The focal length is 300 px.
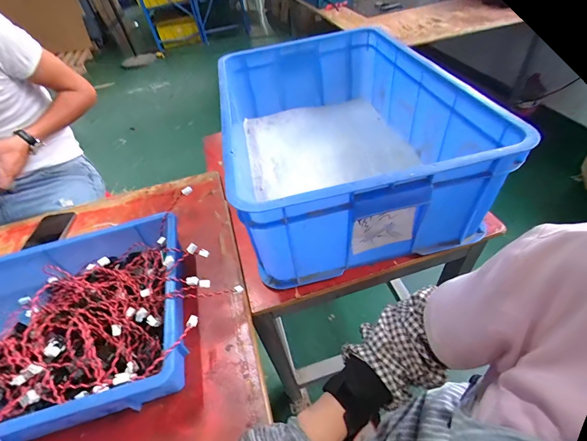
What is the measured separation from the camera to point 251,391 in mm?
390

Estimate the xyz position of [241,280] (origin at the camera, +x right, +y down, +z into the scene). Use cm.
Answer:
(-8.9, 10.2, 51.9)

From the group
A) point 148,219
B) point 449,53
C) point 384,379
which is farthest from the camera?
point 449,53

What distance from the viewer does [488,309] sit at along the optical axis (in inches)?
9.09

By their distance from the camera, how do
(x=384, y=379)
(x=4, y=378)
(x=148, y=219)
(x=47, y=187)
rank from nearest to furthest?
(x=384, y=379)
(x=4, y=378)
(x=148, y=219)
(x=47, y=187)

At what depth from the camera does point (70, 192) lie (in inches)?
34.59

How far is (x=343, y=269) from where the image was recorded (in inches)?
20.35

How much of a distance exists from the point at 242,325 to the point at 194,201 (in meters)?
0.328

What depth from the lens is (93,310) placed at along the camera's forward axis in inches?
16.61

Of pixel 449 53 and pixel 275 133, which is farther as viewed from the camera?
pixel 449 53

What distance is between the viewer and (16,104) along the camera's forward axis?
0.812 metres

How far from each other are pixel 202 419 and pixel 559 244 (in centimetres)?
41.3

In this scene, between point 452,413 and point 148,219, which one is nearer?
point 452,413

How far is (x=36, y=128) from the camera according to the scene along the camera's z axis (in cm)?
82.0

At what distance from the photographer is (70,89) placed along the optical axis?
33.12 inches

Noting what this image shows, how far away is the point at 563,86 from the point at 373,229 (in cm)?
180.7

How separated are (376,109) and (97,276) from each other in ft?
2.441

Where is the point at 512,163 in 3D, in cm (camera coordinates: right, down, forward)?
(29.2, -7.7, 40.4)

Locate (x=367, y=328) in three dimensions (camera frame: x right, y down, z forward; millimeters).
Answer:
(99, 145, 404)

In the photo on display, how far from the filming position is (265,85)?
0.835m

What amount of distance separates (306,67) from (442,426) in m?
0.812

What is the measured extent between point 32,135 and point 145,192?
16.00 inches
